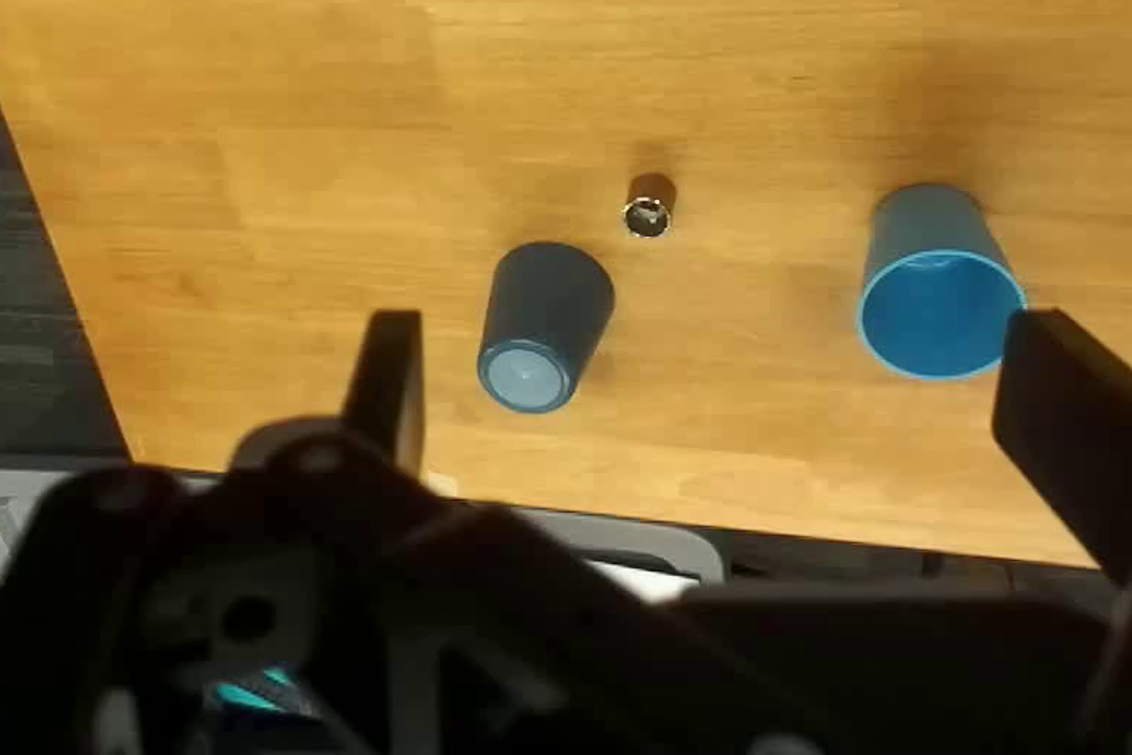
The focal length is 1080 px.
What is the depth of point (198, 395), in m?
0.80
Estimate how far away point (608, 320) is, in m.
0.67
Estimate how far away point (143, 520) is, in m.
0.10
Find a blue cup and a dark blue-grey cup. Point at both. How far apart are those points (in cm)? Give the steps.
Blue cup: pixel (941, 323), depth ~ 53.8 cm
Dark blue-grey cup: pixel (545, 323), depth ~ 58.7 cm
Gap across the image ~ 19.7 cm
Depth gap = 58.7 - 53.8 = 4.9 cm
Straight-line distance = sqrt(gap across the image**2 + depth gap**2) = sqrt(19.7**2 + 4.9**2) = 20.3 cm
